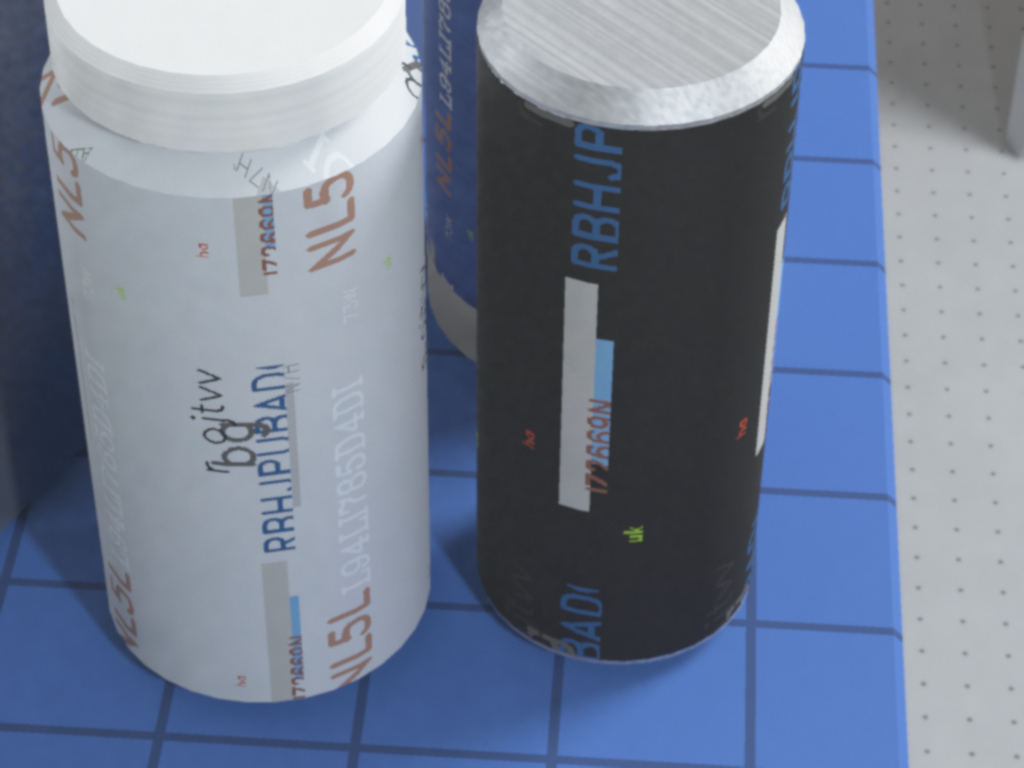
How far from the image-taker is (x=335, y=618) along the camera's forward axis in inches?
19.36

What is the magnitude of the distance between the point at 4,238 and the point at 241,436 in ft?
0.25

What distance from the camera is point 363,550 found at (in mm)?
485

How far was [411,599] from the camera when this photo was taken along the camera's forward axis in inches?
20.01

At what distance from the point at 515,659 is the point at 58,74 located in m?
0.15

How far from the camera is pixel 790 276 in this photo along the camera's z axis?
599 millimetres

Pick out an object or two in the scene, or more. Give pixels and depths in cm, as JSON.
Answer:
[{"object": "can", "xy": [627, 310], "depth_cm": 45.2}]

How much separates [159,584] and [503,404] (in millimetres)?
69

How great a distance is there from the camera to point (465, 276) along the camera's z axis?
564mm

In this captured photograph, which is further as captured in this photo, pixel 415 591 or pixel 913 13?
pixel 913 13

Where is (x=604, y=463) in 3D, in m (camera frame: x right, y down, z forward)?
(0.016, 0.014, 0.476)

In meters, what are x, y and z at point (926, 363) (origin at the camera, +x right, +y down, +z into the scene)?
(0.224, -0.011, 1.485)

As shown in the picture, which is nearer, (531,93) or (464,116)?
(531,93)

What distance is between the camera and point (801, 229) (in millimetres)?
611

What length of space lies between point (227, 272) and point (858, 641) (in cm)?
15.7

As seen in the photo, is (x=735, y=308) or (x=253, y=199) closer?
(x=253, y=199)

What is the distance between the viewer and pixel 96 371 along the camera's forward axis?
46.2 cm

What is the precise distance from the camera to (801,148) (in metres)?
0.63
